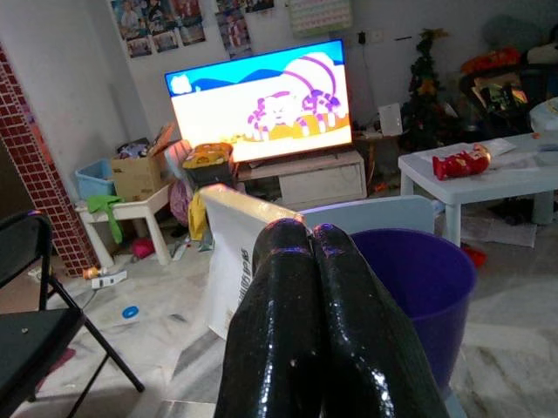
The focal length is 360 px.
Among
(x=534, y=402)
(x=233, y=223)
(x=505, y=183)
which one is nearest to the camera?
(x=233, y=223)

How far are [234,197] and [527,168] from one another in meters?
1.390

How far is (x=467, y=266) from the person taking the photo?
1.997ft

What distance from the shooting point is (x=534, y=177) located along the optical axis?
1.156m

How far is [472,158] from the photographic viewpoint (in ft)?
4.031

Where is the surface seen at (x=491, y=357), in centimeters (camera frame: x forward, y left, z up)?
(108.7, -65.0, -47.5)

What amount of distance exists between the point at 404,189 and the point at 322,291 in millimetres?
1634

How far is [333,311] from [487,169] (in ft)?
4.683

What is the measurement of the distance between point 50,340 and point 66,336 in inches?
1.67

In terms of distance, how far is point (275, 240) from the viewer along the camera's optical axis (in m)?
0.080

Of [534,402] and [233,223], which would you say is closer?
[233,223]

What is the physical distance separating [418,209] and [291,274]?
0.772 m

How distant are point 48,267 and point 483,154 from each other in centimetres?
145.7

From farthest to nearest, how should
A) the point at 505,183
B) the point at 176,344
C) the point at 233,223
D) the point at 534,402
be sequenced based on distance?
1. the point at 176,344
2. the point at 505,183
3. the point at 534,402
4. the point at 233,223

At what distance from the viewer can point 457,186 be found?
1186 mm

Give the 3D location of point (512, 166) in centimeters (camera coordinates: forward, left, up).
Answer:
(126.4, -82.8, 13.5)

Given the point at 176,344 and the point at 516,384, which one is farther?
the point at 176,344

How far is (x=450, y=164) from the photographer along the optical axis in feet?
4.072

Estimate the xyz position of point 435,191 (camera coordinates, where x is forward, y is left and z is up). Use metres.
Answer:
(1.234, -0.538, 0.047)

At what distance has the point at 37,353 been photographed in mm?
920

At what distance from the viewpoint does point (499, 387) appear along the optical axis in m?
0.998

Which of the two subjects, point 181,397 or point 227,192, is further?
point 181,397

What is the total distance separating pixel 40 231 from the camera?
3.238 ft
